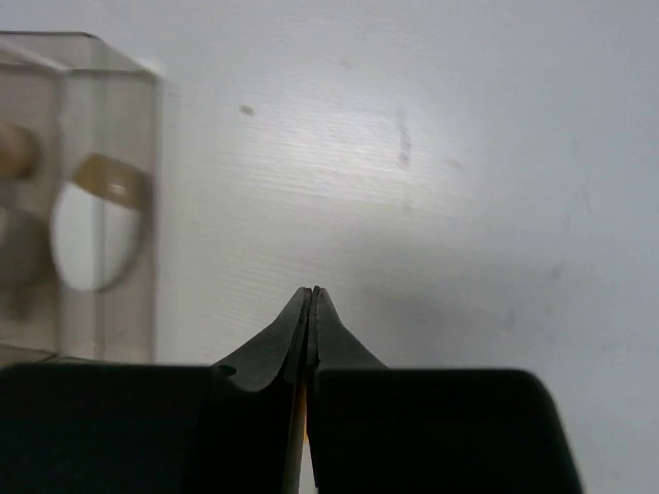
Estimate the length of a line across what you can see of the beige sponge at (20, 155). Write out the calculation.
Actual size ≈ 3.7 cm
Endpoints: (20, 127), (20, 178)
Size in pixels = 178 − 127 = 51 px
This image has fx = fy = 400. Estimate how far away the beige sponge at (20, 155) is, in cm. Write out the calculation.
Distance = focal length × actual size / size in pixels = 400 × 3.7 / 51 = 29.0 cm
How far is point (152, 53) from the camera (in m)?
0.285
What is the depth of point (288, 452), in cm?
7.0
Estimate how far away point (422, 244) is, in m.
0.273
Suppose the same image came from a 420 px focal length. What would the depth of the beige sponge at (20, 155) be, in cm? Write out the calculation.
Distance = focal length × actual size / size in pixels = 420 × 3.7 / 51 = 30.5 cm
